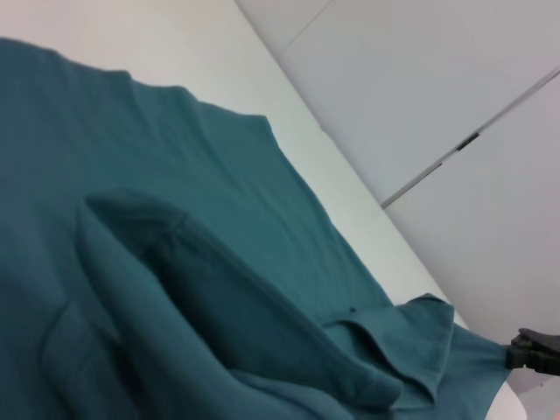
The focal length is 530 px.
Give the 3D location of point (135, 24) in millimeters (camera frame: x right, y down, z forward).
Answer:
(-161, -220, 621)

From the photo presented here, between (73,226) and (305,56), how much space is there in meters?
0.836

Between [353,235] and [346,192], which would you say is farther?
[346,192]

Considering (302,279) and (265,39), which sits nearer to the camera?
(302,279)

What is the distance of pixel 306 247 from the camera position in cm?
52.0

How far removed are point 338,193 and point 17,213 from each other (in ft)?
1.862

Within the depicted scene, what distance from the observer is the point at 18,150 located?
1.055 ft

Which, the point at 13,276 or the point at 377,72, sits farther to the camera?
the point at 377,72

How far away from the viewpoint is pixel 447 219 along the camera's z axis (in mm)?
918

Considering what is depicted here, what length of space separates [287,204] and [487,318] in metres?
0.513

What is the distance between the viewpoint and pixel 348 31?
1.018m

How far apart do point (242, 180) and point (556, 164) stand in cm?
57.2

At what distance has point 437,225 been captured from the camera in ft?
3.039

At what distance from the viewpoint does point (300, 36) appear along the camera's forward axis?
3.519 ft

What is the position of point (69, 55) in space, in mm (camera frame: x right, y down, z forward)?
(-172, -133, 453)

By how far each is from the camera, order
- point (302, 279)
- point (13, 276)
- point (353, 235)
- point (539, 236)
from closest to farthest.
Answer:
point (13, 276), point (302, 279), point (353, 235), point (539, 236)

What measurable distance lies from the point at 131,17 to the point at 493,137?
594 mm

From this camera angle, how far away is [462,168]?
35.67 inches

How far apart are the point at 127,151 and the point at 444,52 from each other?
0.694m

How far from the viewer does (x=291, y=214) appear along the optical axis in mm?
538

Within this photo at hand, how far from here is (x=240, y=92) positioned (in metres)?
0.767

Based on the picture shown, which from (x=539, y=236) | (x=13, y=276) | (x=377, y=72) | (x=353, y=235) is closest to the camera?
(x=13, y=276)

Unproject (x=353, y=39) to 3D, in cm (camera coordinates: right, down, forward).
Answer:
(15.0, -32.9, 101.2)
